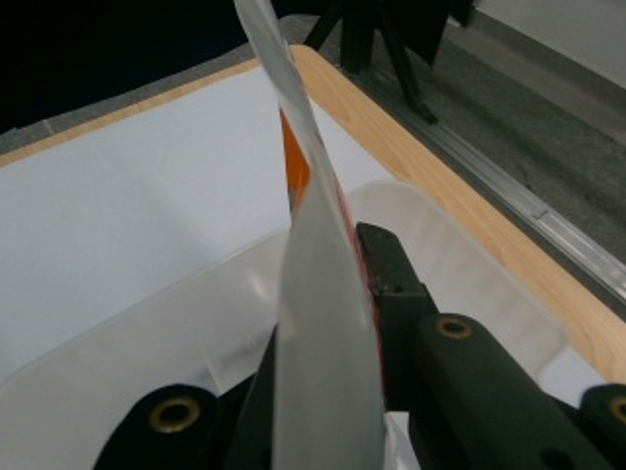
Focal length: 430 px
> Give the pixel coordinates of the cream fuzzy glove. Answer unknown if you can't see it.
unknown
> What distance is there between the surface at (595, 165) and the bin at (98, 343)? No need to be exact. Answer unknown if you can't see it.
1.42 m
